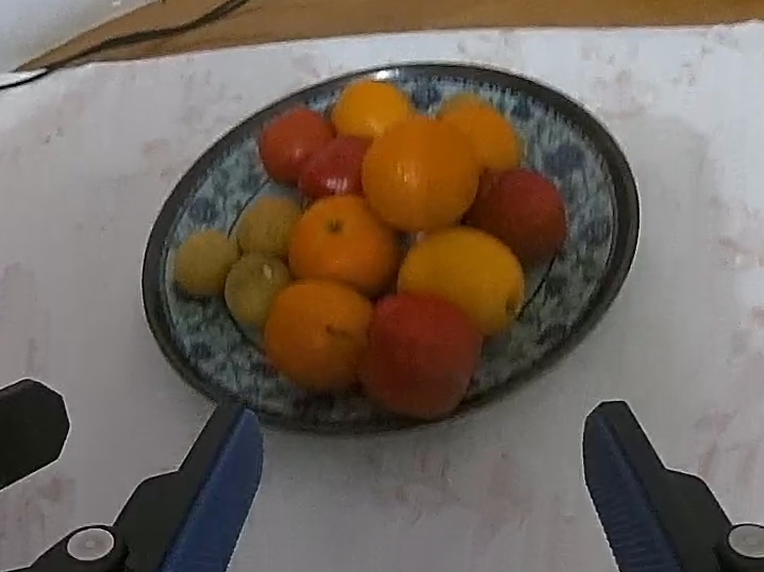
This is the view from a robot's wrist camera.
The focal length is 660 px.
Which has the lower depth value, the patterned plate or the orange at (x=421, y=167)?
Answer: The orange.
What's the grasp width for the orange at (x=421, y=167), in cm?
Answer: 3.4 cm.
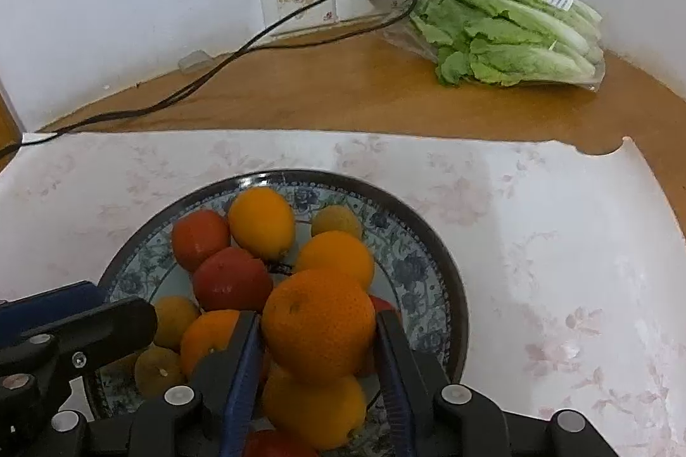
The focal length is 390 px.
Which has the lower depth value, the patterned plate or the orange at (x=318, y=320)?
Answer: The orange.
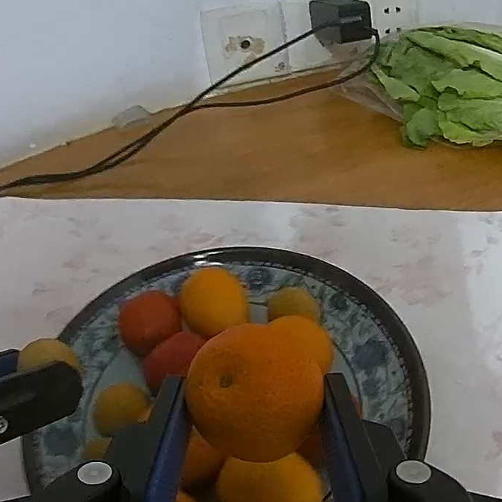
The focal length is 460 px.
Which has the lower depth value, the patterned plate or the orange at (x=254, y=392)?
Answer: The orange.
